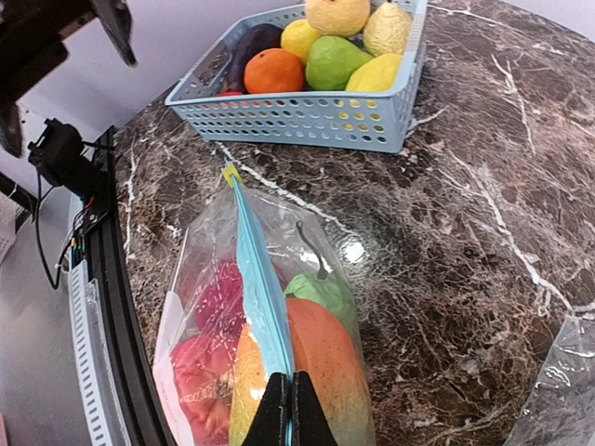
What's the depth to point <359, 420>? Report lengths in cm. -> 9.8 cm
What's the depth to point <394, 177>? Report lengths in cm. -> 28.0 cm
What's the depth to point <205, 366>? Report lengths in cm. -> 13.5 cm
